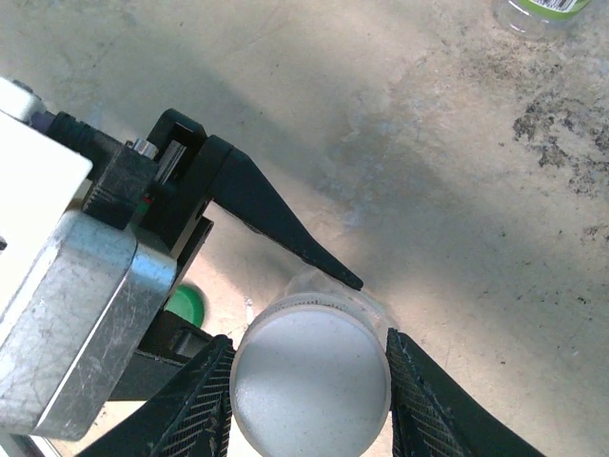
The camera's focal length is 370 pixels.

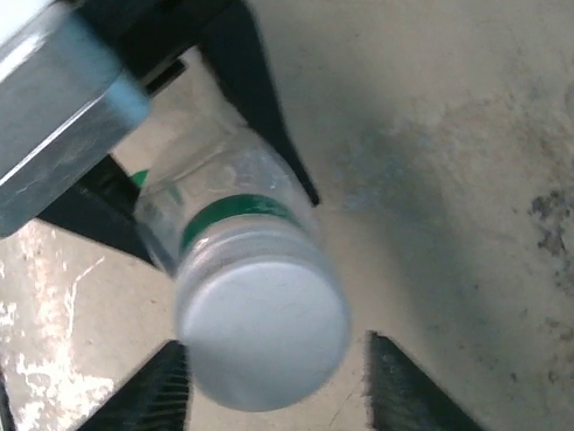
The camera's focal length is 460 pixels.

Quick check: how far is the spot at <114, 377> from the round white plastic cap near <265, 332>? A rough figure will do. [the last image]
Roughly 23cm.

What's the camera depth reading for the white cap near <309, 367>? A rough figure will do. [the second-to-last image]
9cm from the camera.

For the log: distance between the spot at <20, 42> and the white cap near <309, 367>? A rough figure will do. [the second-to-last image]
Straight line: 40cm.

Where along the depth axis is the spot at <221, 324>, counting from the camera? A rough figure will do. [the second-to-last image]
Looks like 26cm.

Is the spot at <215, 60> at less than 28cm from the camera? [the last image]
yes

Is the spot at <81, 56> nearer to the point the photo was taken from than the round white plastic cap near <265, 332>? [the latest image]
yes

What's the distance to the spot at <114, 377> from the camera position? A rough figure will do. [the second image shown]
It's about 29cm away.

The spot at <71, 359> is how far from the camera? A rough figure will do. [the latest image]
I'd say 29cm.

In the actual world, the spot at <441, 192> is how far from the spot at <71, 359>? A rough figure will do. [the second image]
That's roughly 28cm.

